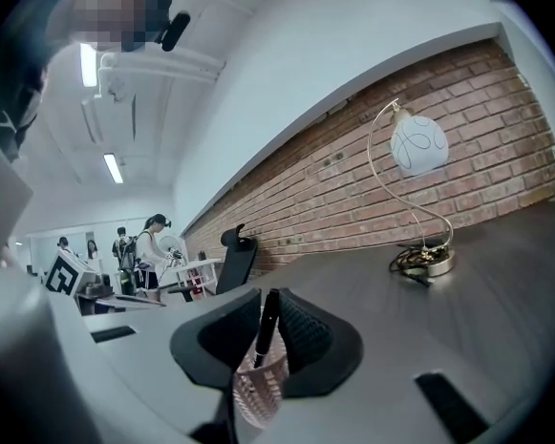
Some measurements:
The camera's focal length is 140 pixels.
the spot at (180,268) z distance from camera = 143 centimetres
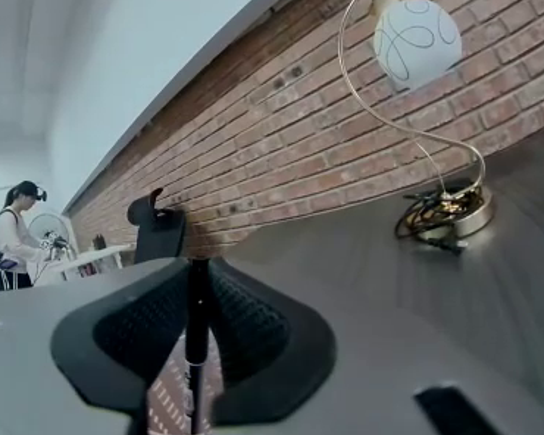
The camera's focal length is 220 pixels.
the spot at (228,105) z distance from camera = 77 centimetres
